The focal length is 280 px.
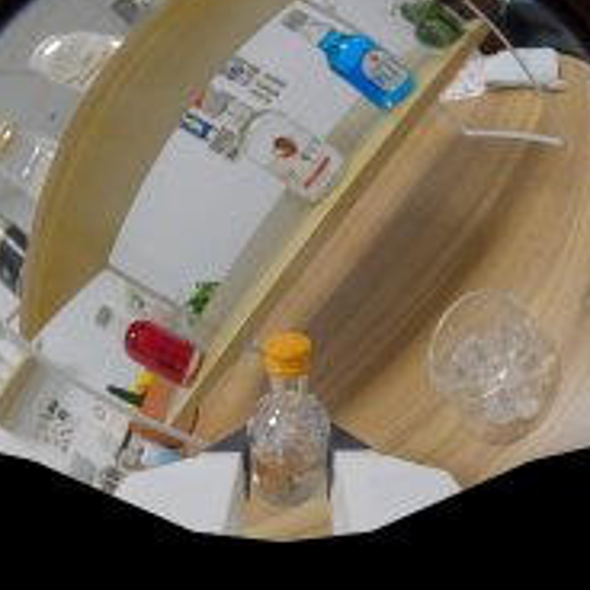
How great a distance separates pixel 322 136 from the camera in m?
1.735

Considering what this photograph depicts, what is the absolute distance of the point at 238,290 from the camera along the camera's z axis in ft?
0.784

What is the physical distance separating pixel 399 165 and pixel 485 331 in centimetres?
42.2

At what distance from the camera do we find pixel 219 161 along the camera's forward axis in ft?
5.679

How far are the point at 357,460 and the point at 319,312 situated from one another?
14.30 inches

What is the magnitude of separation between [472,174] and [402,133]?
0.223 meters

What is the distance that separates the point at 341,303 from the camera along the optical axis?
404 mm

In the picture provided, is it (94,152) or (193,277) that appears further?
(193,277)

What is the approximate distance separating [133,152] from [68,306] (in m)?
1.271

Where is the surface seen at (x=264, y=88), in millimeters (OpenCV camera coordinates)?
(-192, -1422, 1529)

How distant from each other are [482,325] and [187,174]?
2.004 m

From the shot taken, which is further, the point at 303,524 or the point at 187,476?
the point at 303,524

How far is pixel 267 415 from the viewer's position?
0.103 metres

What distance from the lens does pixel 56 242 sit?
0.520 feet

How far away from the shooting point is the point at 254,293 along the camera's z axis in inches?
7.45

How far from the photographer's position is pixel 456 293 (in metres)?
0.235

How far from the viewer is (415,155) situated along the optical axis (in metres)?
0.426

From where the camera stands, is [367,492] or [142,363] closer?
[367,492]

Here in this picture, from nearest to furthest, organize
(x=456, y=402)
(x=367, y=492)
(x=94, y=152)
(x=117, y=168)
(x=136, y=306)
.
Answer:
(x=367, y=492) → (x=456, y=402) → (x=94, y=152) → (x=117, y=168) → (x=136, y=306)

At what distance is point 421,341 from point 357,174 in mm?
173

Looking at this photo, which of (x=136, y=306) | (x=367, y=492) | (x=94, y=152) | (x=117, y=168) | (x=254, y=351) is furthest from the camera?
(x=136, y=306)

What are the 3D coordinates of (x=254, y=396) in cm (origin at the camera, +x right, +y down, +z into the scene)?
(-7.1, 18.2, 47.8)

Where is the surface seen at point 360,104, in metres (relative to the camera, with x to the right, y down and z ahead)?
(0.073, -0.204, 0.243)
